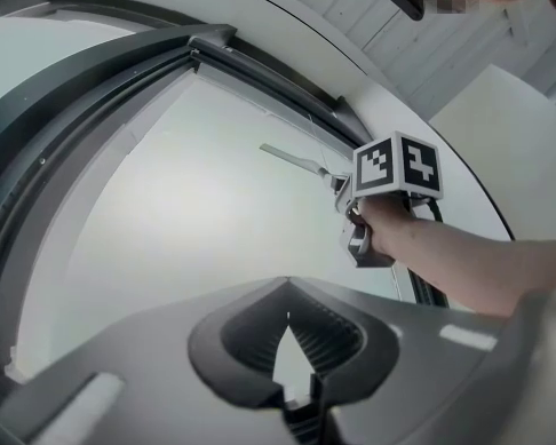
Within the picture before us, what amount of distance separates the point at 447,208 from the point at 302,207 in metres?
0.498

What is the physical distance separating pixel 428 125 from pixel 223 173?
0.790 m

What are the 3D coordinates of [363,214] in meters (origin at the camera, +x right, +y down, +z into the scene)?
(0.105, -0.008, 0.199)

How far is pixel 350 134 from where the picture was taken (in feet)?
1.864

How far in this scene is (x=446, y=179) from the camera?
1.392ft

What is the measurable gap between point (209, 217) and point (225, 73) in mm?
445

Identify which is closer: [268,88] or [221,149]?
[221,149]

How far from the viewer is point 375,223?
0.617ft

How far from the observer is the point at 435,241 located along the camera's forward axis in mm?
130

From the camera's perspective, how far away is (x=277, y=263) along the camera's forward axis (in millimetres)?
286

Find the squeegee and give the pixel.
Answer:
(298, 156)

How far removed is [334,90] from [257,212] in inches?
48.00

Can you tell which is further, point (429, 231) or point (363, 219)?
point (363, 219)

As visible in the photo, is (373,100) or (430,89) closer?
(373,100)

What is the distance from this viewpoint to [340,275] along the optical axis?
1.150 feet

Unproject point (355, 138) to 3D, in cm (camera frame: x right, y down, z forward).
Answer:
(30.1, -32.1, 58.3)

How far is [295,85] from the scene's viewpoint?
92.6 centimetres

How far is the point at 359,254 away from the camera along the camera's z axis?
0.695ft
